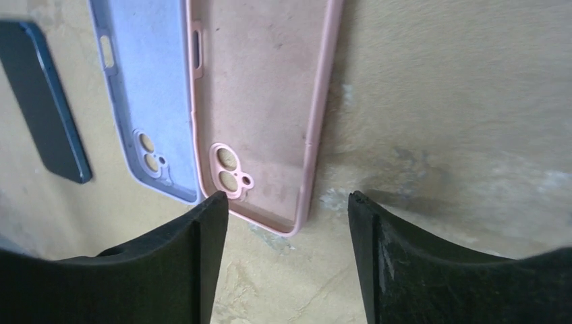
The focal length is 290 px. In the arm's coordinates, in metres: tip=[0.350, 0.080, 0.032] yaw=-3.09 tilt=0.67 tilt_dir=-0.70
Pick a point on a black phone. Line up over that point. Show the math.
Black phone: pixel (24, 52)
Spot straight below the gripper: (305, 181)
Gap right in the image ≈ -0.251 m
Gap up in the image ≈ 0.060 m
Image right, in the arm's axes = (cos(yaw), sin(yaw)) = (cos(-3.09), sin(-3.09)) = (-0.999, -0.052)
Image up, in the arm's axes = (-sin(yaw), cos(yaw)) = (0.052, -0.999)
Move = gap right * image right + gap up * image up = -0.251 * (-0.999, -0.052) + 0.060 * (0.052, -0.999) = (0.254, -0.047) m
Goal = tip + move = (0.350, 0.080) + (0.254, -0.047) = (0.604, 0.033) m
Distance to move = sqrt(0.254^2 + (-0.047)^2) = 0.258 m
Already lined up (within 0.02 m)? 0.258 >= 0.02, so no
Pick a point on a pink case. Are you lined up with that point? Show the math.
Pink case: pixel (263, 42)
Spot straight below the gripper: (305, 181)
Gap right in the image ≈ -0.023 m
Gap up in the image ≈ 0.071 m
Image right, in the arm's axes = (cos(yaw), sin(yaw)) = (cos(-3.09), sin(-3.09)) = (-0.999, -0.052)
Image up, in the arm's axes = (-sin(yaw), cos(yaw)) = (0.052, -0.999)
Move = gap right * image right + gap up * image up = -0.023 * (-0.999, -0.052) + 0.071 * (0.052, -0.999) = (0.027, -0.070) m
Goal = tip + move = (0.350, 0.080) + (0.027, -0.070) = (0.377, 0.010) m
Distance to move = sqrt(0.027^2 + (-0.070)^2) = 0.075 m
Lined up (within 0.02 m)? 0.075 >= 0.02, so no
